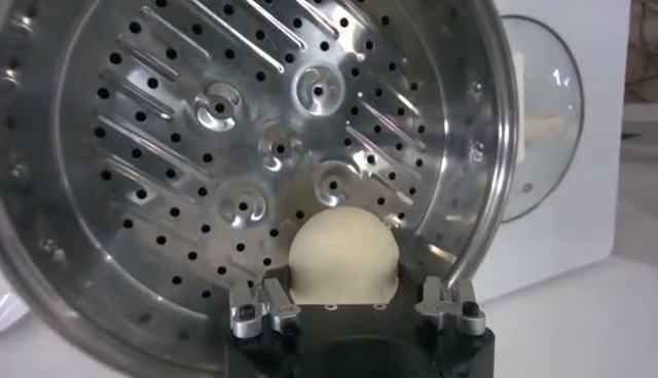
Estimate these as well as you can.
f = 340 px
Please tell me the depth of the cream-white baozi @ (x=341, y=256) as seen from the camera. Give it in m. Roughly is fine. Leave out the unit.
0.22
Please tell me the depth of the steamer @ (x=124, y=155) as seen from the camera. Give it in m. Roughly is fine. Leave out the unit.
0.23
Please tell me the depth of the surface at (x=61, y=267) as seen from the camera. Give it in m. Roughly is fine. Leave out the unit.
0.19
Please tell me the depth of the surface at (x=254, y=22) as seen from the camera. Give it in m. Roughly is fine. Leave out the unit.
0.23
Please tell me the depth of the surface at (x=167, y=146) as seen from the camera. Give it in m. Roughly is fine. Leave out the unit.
0.23
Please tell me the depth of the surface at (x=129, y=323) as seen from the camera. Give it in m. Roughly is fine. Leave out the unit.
0.20
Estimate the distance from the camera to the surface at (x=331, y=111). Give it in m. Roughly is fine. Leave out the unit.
0.26
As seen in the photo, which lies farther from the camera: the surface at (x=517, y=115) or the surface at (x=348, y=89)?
surface at (x=348, y=89)
